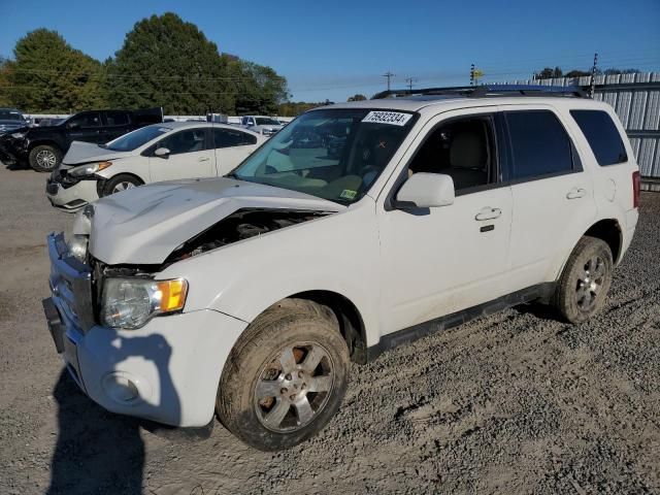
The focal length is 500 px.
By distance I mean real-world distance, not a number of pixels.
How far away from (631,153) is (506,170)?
1813 mm

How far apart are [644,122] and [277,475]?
13.1 meters

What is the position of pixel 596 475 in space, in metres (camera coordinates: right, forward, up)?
(1.37, 2.57, -1.18)

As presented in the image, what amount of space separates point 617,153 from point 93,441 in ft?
15.3

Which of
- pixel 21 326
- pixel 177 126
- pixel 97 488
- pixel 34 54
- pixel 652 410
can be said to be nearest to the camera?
pixel 97 488

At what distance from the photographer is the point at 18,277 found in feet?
18.4

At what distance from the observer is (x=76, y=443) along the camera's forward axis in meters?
2.84

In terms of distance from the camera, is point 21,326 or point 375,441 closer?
point 375,441

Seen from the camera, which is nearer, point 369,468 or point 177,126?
point 369,468

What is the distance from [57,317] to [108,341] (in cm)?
70

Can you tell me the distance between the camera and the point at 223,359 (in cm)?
239

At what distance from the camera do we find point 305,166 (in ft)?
12.1

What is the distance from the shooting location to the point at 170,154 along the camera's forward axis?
9656 mm

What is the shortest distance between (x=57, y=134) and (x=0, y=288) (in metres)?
11.9

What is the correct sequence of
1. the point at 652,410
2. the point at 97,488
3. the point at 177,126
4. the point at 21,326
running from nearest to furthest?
the point at 97,488
the point at 652,410
the point at 21,326
the point at 177,126

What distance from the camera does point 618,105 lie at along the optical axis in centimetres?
1262

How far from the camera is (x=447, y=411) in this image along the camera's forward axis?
3.14m

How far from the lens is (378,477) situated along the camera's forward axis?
2584 mm

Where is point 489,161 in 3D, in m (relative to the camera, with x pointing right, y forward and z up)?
(1.15, 3.59, 0.62)

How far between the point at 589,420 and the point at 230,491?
217 cm

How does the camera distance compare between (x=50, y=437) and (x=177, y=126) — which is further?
(x=177, y=126)

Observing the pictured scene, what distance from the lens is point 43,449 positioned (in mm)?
2779

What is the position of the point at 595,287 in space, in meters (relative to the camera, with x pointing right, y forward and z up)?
(2.39, 4.50, -0.36)
